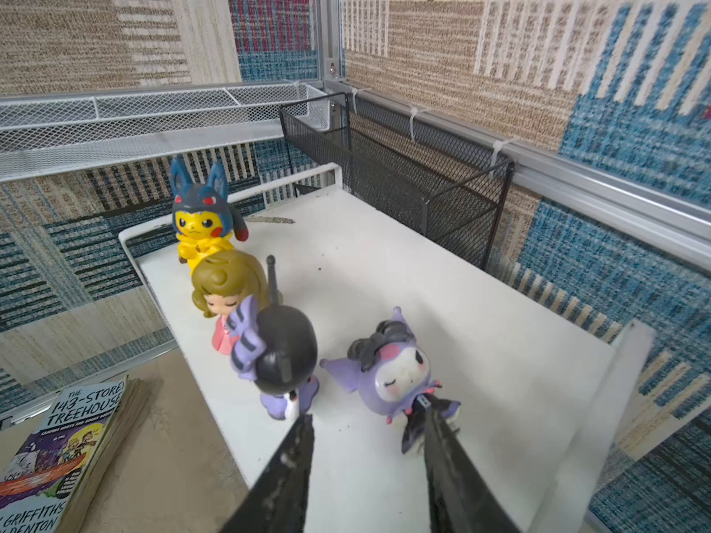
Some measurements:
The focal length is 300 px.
<question>For my depth test, please say which of the spot at pixel <51, 382> and the shelf @ <479, 323> is the farther object.</question>
<answer>the spot at pixel <51, 382></answer>
<question>Does the camera see the spot at pixel <261, 413> at a greater distance than the spot at pixel <429, 455>?</question>
<answer>yes</answer>
<question>checking depth order, the spot at pixel <240, 348> or the spot at pixel <236, 91> nearer the camera?</question>
<answer>the spot at pixel <240, 348></answer>
<question>How much distance separates the camera from the spot at pixel <549, 300> (cm)? Roughly is fine. Don't use digits.</question>
<answer>thirty-seven centimetres</answer>
